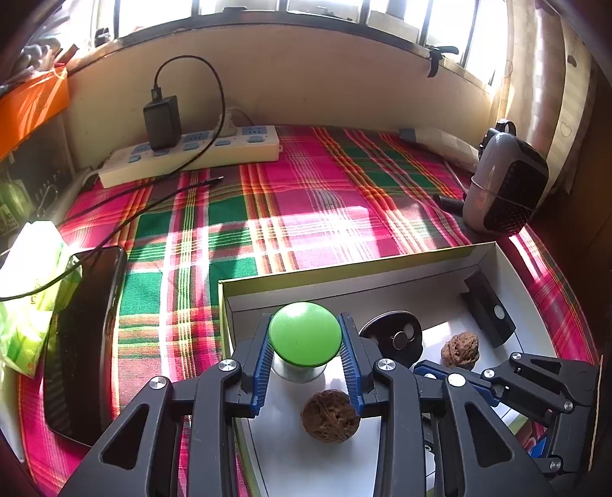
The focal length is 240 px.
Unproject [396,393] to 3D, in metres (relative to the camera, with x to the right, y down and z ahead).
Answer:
(0.029, 0.042, 0.062)

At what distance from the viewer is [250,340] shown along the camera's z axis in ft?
0.311

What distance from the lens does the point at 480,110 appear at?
1.277 feet

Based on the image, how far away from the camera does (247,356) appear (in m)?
0.084

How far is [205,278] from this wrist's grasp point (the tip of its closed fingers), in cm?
8.1

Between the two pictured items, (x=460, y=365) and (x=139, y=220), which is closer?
(x=460, y=365)

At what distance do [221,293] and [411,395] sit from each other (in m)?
0.099

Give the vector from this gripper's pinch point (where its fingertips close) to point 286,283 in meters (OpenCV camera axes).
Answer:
(-0.011, -0.021, 0.004)

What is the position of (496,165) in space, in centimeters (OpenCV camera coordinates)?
(20.1, -9.9, 17.3)

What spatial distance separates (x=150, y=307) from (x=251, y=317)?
7.6 cm

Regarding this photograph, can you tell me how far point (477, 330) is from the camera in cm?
15.2

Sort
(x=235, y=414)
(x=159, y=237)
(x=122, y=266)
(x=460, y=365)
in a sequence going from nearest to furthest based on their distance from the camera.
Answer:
(x=235, y=414) → (x=460, y=365) → (x=122, y=266) → (x=159, y=237)

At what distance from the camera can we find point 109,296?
0.410 ft

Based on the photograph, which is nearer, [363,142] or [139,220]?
[139,220]

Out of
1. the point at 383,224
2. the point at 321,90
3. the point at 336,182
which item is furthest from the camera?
the point at 321,90

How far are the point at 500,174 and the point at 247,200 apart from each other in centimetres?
26.8

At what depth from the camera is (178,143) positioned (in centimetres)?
25.3

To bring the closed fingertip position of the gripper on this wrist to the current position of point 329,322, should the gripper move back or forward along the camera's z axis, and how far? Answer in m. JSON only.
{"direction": "back", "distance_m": 0.025}

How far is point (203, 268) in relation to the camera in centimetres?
16.5

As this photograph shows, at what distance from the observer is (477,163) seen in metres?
0.333

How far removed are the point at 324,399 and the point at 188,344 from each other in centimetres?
8.9

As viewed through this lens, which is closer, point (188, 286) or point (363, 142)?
point (188, 286)

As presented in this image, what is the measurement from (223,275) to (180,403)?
0.363 ft

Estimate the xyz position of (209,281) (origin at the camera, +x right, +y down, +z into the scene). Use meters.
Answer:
(-0.069, 0.016, 0.158)

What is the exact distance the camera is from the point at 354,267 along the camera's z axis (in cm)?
14.0

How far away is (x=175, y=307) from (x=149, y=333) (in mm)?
27

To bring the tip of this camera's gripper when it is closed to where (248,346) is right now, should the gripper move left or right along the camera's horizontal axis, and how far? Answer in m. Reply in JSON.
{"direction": "left", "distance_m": 0.024}
